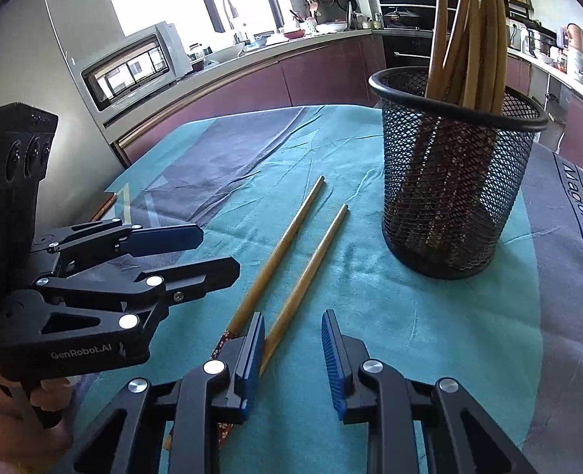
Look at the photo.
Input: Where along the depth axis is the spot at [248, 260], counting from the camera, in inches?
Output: 6.2 inches.
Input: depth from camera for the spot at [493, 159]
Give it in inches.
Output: 2.6 inches.
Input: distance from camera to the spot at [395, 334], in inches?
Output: 4.1 inches.
